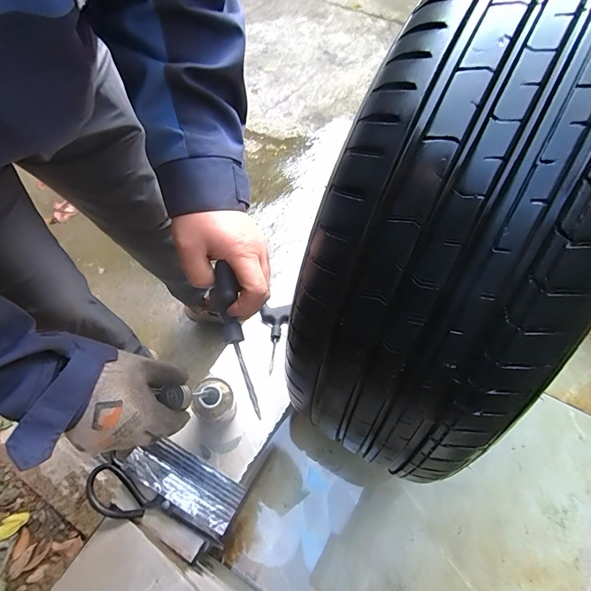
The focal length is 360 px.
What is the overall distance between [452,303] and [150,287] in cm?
106.0

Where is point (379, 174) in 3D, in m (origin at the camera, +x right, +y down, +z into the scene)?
(0.065, -0.094, 0.277)

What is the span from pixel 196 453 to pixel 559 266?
0.543 meters

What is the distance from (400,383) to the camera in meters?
0.306

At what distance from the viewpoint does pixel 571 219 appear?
0.222 meters

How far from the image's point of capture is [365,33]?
1617 mm

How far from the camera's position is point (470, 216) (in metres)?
0.250

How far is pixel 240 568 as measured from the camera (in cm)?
60.2

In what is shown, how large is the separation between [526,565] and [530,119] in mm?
673

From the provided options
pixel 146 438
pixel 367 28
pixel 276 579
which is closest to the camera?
pixel 146 438

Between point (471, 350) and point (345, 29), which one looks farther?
point (345, 29)

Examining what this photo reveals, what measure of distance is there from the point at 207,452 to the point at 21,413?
1.034 ft

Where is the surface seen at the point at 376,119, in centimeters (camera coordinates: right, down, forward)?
(6.4, -14.0, 28.3)

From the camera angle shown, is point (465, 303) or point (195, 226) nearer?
point (465, 303)

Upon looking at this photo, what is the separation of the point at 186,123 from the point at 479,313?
29.7 cm

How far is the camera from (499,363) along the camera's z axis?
259mm

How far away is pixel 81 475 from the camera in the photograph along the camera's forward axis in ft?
2.563

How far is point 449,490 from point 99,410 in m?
0.592

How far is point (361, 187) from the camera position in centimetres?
28.6

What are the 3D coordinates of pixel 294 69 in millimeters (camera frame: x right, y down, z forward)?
(-6, -1023, 1621)

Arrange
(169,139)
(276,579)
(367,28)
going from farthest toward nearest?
(367,28)
(276,579)
(169,139)

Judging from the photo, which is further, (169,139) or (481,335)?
(169,139)

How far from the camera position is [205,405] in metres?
0.513
